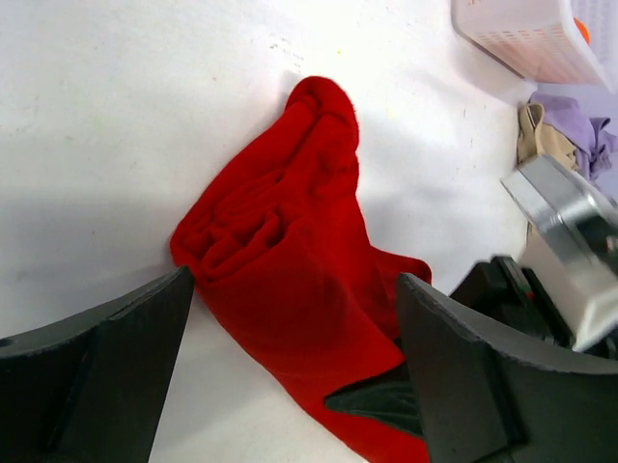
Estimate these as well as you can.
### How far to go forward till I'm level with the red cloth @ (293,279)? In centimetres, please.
1.6 centimetres

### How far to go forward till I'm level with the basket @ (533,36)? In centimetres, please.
28.8 centimetres

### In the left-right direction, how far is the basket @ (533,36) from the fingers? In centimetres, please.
21.4 centimetres right

